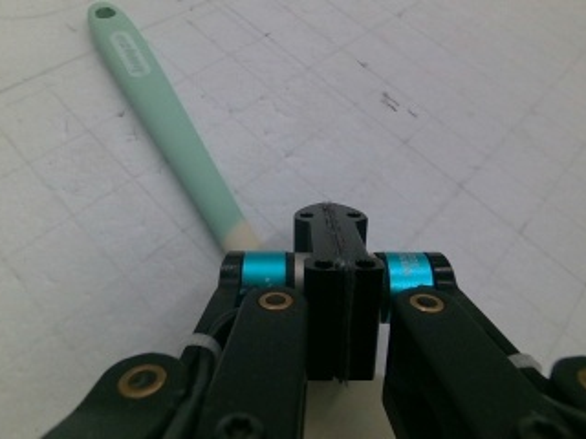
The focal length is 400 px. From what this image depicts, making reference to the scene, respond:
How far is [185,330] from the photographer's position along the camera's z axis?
0.335 ft

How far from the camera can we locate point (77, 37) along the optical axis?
5.79 inches

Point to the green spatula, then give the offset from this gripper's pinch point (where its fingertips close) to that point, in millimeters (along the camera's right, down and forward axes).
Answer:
[167,128], offset (-49, -37, 14)

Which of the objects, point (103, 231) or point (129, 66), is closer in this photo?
point (103, 231)

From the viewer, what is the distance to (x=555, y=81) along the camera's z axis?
17.5 cm

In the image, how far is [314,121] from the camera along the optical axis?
5.64 inches

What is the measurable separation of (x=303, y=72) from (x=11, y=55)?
0.344 feet

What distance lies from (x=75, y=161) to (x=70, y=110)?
0.022 meters

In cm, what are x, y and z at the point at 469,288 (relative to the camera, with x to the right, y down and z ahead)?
(5.3, 2.1, 12.0)

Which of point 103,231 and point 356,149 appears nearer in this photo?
point 103,231

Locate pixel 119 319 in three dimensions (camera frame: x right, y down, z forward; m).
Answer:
(-0.044, 0.026, 0.101)

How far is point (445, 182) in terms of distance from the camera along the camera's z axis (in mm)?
138

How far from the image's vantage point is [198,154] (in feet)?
0.412

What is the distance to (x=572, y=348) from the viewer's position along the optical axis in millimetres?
115

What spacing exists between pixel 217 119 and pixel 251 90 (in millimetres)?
19

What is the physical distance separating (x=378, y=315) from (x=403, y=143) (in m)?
0.085

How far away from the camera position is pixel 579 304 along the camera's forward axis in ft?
0.401

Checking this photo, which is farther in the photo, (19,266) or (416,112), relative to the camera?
(416,112)
